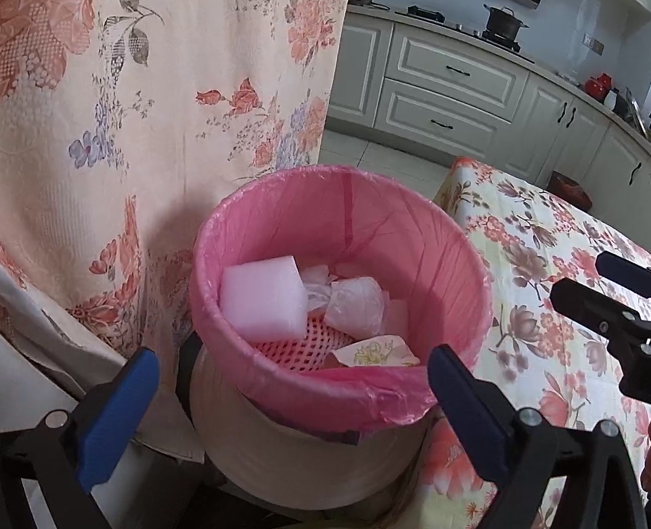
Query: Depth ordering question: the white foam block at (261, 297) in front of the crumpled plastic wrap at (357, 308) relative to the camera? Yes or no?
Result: Yes
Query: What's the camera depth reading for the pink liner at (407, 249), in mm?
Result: The pink liner at (407, 249) sits about 354mm away.
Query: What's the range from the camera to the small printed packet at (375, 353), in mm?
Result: 307mm or so.
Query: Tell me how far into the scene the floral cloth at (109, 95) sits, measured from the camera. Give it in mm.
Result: I'd estimate 152mm.
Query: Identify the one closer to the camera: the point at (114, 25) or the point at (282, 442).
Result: The point at (114, 25), by the look of it.
